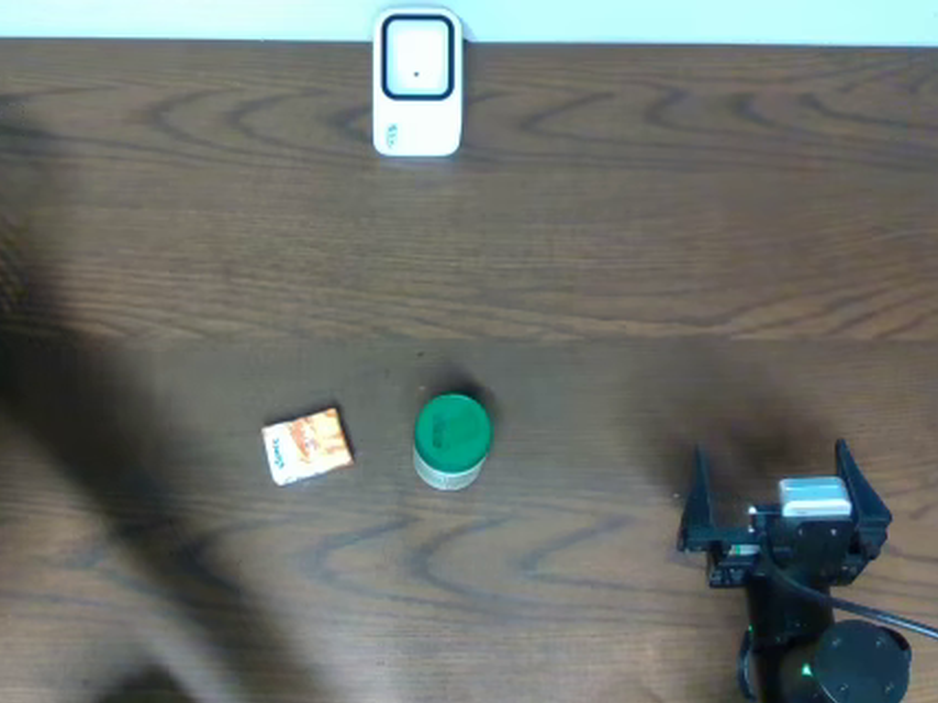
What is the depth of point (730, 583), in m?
0.744
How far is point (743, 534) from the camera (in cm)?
70.1
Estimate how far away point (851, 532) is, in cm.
72.9
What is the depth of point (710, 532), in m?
0.707
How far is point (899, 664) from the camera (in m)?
0.593
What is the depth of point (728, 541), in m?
0.702
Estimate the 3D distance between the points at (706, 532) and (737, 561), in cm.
2.8
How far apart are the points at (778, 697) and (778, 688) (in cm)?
0.6
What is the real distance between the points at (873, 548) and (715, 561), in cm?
12.3
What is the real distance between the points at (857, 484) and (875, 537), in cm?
3.8
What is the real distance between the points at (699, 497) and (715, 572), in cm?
5.4
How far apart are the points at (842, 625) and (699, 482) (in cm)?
15.9
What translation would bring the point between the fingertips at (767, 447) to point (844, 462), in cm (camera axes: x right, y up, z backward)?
4.3, -0.9, 3.3
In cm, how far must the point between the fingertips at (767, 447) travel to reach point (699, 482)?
6.7
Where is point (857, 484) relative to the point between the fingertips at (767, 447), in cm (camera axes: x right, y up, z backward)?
4.5, -2.4, 4.9
